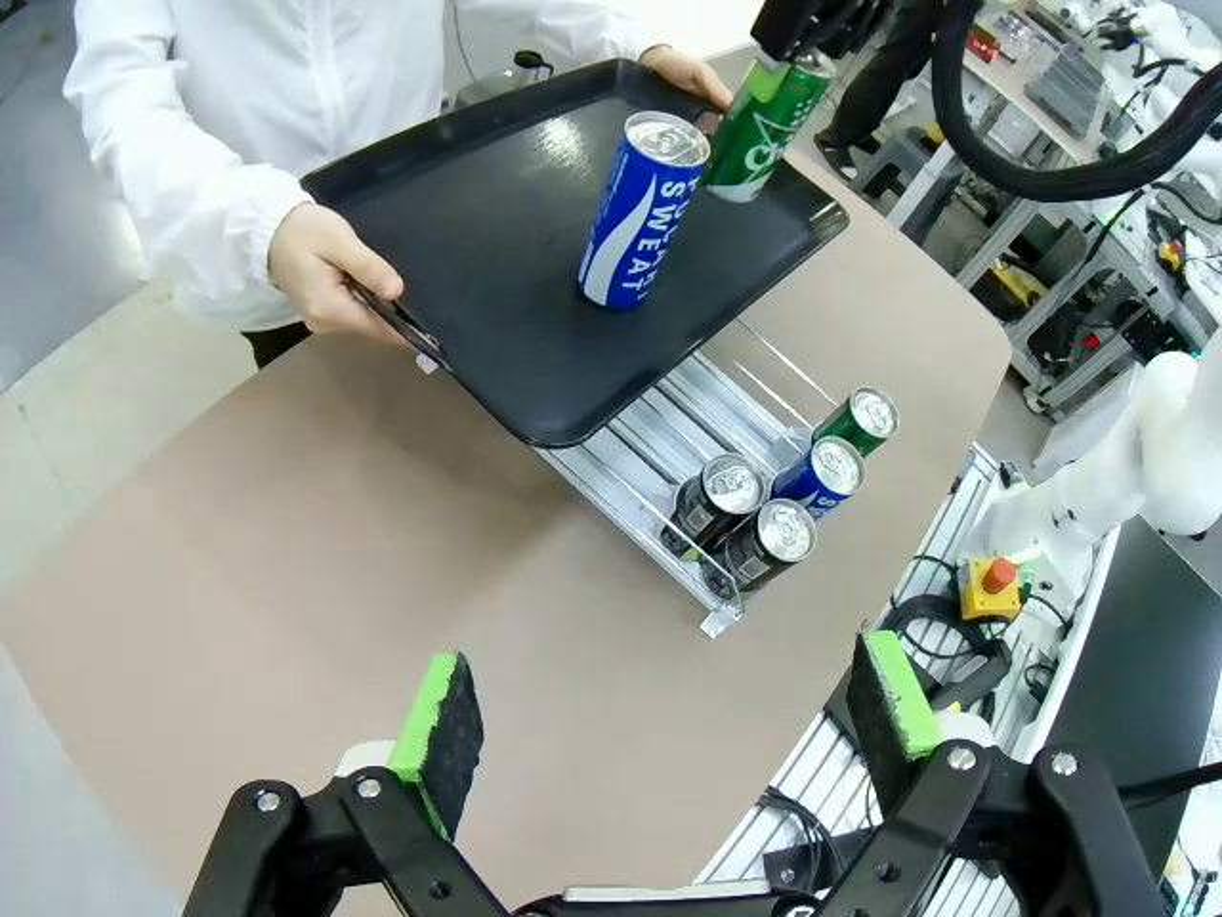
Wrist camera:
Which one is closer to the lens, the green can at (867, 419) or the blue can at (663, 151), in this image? I'd say the blue can.
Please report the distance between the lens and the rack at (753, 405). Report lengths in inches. Somewhere near 28.1 inches.
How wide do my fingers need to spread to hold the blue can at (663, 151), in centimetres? About 5.0 centimetres, judging by the image.
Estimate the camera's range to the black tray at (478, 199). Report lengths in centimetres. The camera is 51.6 centimetres from the black tray at (478, 199).
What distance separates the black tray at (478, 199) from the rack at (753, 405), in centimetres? Close to 35.5 centimetres.
